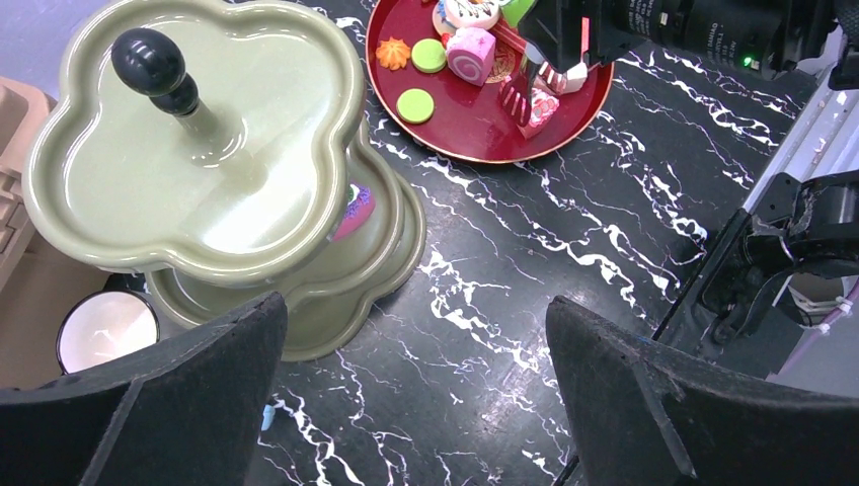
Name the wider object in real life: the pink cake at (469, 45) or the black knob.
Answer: the pink cake
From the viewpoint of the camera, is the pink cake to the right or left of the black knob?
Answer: right
